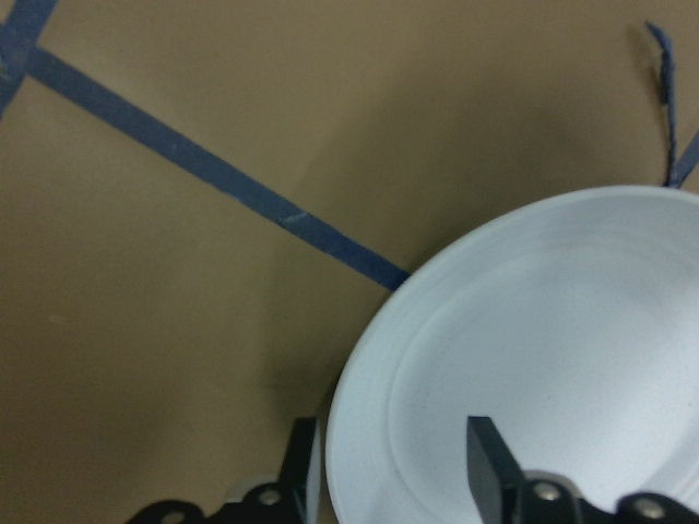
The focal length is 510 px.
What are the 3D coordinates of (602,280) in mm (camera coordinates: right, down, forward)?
(109, 8, 222)

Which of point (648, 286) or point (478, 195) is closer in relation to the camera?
point (478, 195)

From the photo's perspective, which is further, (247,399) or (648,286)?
(648,286)

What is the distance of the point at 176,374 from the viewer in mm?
191

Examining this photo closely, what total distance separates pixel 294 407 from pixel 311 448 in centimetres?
6.5

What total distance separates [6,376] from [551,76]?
9.10 inches

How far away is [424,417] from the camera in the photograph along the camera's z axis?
22.1cm

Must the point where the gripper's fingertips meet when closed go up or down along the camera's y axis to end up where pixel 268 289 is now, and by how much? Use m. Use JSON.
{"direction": "up", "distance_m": 0.048}

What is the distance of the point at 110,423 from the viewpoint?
0.189m

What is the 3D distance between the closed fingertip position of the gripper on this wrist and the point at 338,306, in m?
0.059

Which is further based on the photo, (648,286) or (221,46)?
(648,286)

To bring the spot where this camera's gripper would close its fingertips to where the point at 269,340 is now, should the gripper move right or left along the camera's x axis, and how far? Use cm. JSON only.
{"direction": "left", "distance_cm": 4.5}

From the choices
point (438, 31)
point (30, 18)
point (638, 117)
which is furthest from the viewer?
point (638, 117)

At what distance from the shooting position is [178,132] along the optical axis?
173 mm

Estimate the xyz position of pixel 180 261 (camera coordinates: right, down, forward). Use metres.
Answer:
(-0.062, 0.000, 0.182)

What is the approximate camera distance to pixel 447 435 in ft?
0.741

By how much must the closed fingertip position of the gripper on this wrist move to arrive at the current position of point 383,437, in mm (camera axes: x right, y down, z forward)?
(1, 17, 55)

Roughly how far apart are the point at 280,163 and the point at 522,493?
12.9 centimetres

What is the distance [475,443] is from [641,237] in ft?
0.403

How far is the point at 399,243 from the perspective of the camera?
0.652ft

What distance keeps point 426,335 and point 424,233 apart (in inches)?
1.72

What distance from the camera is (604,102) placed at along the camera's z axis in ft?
0.680

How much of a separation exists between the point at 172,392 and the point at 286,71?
12.6 cm

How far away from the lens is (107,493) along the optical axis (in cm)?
19.5

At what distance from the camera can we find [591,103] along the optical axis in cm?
20.6

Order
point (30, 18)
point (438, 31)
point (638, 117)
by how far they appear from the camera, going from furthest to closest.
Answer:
point (638, 117)
point (438, 31)
point (30, 18)

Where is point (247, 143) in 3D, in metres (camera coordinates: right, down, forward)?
(-0.038, -0.042, 0.179)
